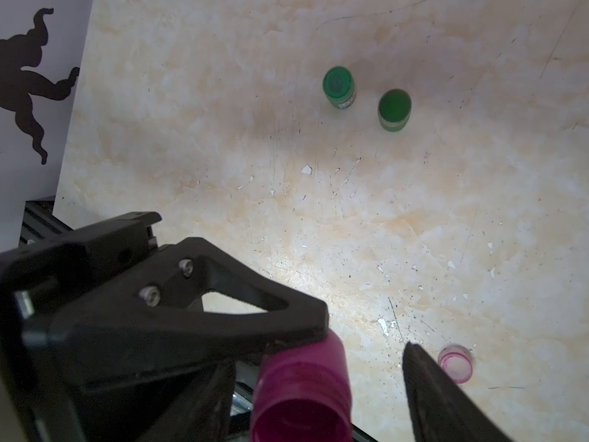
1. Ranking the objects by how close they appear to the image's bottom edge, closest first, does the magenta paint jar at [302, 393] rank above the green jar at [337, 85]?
Yes.
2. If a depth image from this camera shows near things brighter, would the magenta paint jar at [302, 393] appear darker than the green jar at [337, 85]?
No.
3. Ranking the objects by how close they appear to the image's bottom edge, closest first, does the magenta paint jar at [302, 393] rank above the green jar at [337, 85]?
Yes.
